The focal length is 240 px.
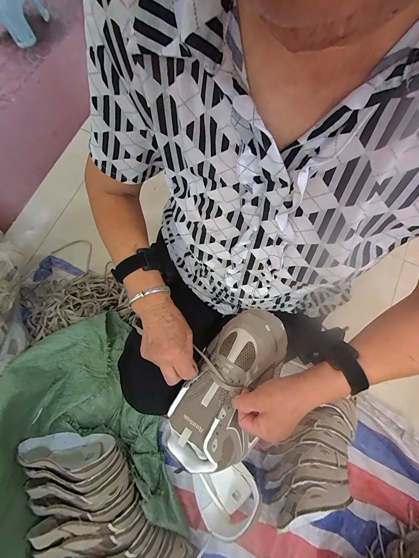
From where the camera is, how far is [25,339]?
73.5 cm

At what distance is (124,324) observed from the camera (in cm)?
72.2

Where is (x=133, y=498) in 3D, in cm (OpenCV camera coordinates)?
(-19.1, 55.4, 61.5)

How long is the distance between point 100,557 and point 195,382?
537 mm

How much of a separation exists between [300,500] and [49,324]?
2.622ft

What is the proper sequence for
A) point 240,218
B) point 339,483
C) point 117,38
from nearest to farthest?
point 117,38, point 240,218, point 339,483

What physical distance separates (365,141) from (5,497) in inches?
34.44

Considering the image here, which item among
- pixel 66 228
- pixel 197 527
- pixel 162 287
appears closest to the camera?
pixel 162 287

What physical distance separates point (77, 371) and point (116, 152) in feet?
2.058

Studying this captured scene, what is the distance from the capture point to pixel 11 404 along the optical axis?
55.4 cm

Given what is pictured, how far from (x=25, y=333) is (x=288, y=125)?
0.902 meters

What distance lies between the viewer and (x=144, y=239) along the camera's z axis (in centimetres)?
36.4

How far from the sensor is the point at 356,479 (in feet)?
2.192

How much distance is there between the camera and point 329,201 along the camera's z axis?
0.202 meters

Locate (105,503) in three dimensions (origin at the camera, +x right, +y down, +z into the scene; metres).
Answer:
(-0.241, 0.523, 0.566)

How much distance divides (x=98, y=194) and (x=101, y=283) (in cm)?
52.6

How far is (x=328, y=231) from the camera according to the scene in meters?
0.219

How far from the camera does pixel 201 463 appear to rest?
0.364m

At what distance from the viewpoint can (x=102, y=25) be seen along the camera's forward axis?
0.180 metres

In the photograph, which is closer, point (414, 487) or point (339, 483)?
point (339, 483)

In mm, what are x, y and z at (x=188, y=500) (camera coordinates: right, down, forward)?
(-59, 619, 681)

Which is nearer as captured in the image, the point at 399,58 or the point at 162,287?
the point at 399,58

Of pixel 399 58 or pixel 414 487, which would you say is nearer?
pixel 399 58
